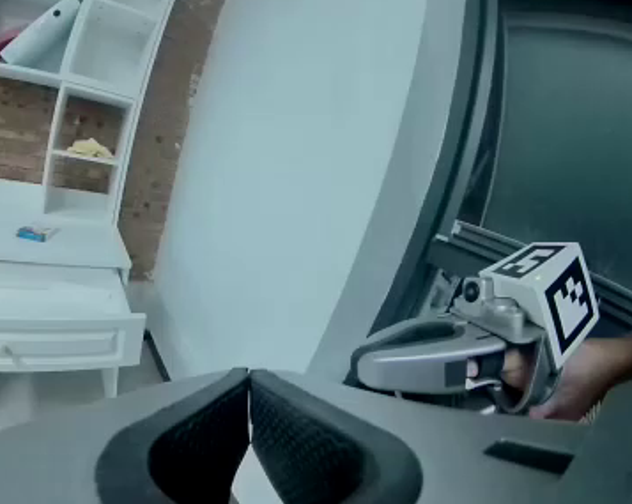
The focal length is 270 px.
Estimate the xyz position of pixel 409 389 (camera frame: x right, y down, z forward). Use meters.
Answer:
(0.068, 0.095, 0.179)

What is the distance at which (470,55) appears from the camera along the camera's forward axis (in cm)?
60.5

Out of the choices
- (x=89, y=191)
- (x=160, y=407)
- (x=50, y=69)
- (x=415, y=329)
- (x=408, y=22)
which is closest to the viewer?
(x=160, y=407)

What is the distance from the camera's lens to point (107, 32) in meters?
0.686

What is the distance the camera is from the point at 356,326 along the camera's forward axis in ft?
2.266

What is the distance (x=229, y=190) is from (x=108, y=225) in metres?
0.509

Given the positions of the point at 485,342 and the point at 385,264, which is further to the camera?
the point at 385,264

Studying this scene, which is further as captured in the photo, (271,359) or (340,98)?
(271,359)

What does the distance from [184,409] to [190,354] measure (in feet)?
3.642

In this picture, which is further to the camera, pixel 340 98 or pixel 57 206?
pixel 57 206

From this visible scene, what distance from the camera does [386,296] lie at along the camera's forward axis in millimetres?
746

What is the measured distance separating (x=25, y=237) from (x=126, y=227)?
2.254 feet

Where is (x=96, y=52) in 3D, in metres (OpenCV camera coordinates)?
(-0.862, -0.852, 0.692)

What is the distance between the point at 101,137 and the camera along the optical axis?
0.903 metres

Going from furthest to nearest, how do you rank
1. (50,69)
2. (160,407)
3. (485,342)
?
(50,69) > (485,342) > (160,407)

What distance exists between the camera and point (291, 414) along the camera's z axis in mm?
75

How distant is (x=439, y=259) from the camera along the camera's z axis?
2.292 ft

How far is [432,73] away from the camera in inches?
20.88

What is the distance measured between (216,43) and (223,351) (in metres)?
1.412

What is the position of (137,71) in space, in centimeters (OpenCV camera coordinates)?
(-68.5, -74.5, 78.3)

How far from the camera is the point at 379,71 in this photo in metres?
0.518

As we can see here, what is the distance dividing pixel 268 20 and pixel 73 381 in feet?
5.707

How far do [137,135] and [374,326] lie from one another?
1.296 m
